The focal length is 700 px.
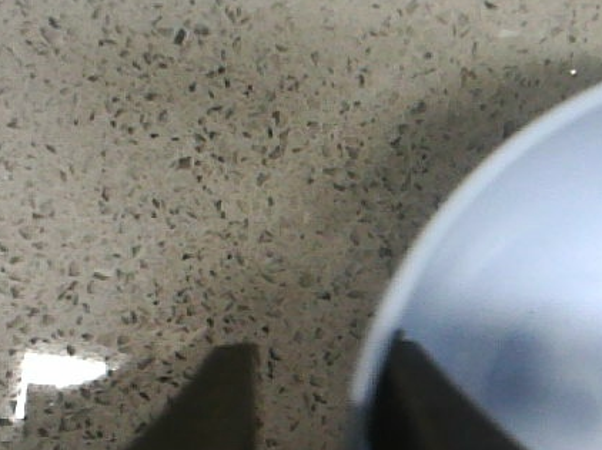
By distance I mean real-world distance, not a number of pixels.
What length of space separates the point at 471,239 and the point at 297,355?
4.6cm

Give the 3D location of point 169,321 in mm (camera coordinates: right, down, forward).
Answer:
(-29, 21, 155)

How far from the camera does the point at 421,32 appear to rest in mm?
164

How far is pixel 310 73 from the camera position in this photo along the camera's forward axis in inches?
6.35

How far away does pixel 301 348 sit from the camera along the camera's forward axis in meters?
0.157

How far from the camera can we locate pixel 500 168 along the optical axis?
131 millimetres

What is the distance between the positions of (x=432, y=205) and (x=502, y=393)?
0.045m

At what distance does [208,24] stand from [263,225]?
0.156 ft

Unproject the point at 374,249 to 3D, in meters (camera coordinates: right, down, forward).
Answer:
(0.017, 0.006, 0.160)

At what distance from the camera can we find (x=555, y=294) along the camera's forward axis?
0.505 ft

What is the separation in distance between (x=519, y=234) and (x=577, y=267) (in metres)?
0.016

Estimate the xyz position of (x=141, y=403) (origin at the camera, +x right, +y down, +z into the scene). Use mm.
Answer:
(-35, 39, 154)

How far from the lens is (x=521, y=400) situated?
0.506ft

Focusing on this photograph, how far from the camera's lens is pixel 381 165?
0.161 meters

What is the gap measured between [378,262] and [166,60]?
66 millimetres

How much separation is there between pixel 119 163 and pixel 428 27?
7.8cm

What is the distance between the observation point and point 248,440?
0.329 ft

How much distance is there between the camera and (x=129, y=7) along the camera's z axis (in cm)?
15.9
